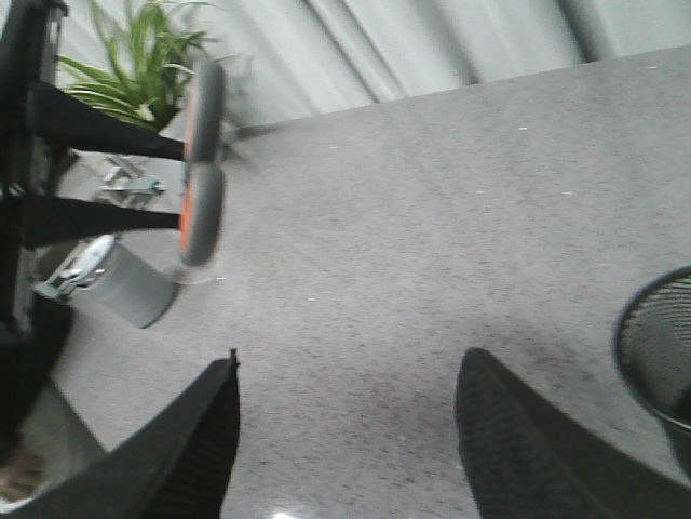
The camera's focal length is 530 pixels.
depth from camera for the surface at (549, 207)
Approximately 48.3 centimetres

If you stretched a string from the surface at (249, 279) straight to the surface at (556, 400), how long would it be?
Approximately 46.1 centimetres

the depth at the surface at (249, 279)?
Approximately 72.3 centimetres

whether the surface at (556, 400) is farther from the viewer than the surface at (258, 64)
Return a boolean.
False

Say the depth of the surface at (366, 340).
Approximately 50.4 centimetres

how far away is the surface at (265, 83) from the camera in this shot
Approximately 100.1 centimetres

